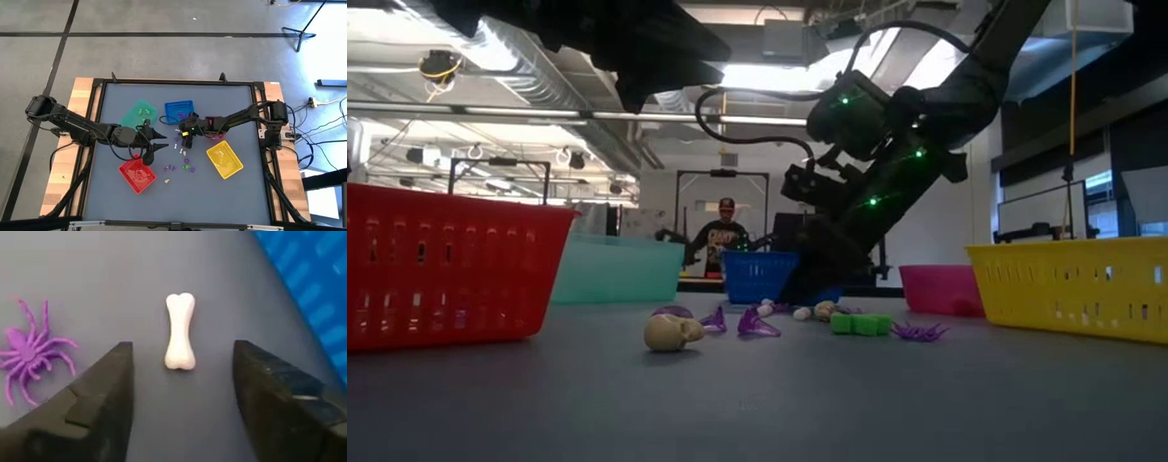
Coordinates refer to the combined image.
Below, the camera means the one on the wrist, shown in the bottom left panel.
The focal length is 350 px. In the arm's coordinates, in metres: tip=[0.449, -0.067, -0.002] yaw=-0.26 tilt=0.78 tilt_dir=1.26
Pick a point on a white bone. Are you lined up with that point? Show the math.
White bone: pixel (180, 329)
Spot straight below the gripper: (185, 362)
Gap right in the image ≈ -0.002 m
Gap up in the image ≈ 0.011 m
Image right, in the arm's axes = (cos(yaw), sin(yaw)) = (cos(-0.26), sin(-0.26)) = (0.966, -0.257)
Image up, in the arm's axes = (-sin(yaw), cos(yaw)) = (0.257, 0.966)
Move = gap right × image right + gap up × image up = -0.002 × (0.966, -0.257) + 0.011 × (0.257, 0.966) = (0.001, 0.011) m
Target = tip + move = (0.449, -0.067) + (0.001, 0.011) = (0.450, -0.056) m
Length of the move = √(0.001² + 0.011²) = 0.011 m
Lined up (within 0.02 m)? 0.011 < 0.02, so yes
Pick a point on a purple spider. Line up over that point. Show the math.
Purple spider: pixel (22, 357)
Spot straight below the gripper: (185, 362)
Gap right in the image ≈ -0.050 m
Gap up in the image ≈ 0.000 m
Image right, in the arm's axes = (cos(yaw), sin(yaw)) = (cos(-0.26), sin(-0.26)) = (0.966, -0.257)
Image up, in the arm's axes = (-sin(yaw), cos(yaw)) = (0.257, 0.966)
Move = gap right × image right + gap up × image up = -0.050 × (0.966, -0.257) + 0.000 × (0.257, 0.966) = (-0.048, 0.013) m
Target = tip + move = (0.449, -0.067) + (-0.048, 0.013) = (0.401, -0.054) m
Length of the move = √((-0.048)² + 0.013²) = 0.050 m
Lined up to begin with (within 0.02 m)? 0.050 ≥ 0.02, so no
